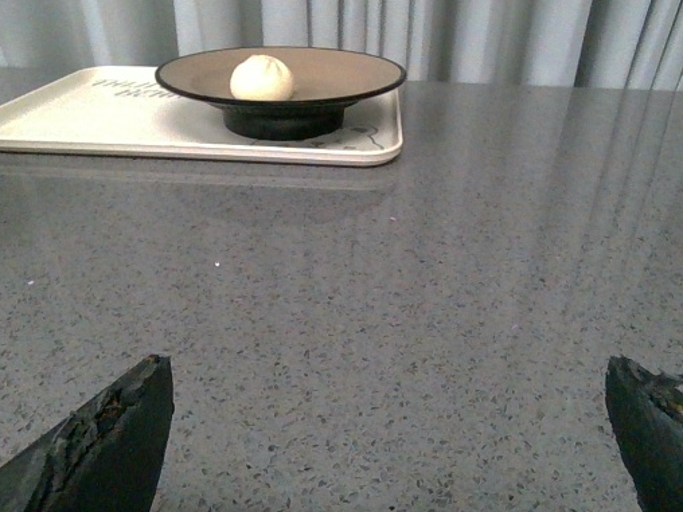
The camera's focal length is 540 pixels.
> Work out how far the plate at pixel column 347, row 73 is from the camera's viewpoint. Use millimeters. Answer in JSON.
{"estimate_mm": 545}
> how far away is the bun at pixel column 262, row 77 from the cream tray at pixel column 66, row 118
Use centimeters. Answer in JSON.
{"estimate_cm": 20.9}
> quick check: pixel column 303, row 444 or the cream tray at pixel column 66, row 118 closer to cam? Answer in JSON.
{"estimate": "pixel column 303, row 444"}
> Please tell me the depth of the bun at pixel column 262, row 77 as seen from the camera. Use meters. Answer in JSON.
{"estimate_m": 0.457}
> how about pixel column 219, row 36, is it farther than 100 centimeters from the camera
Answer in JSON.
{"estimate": false}
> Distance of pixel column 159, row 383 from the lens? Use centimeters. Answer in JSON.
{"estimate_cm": 9.2}
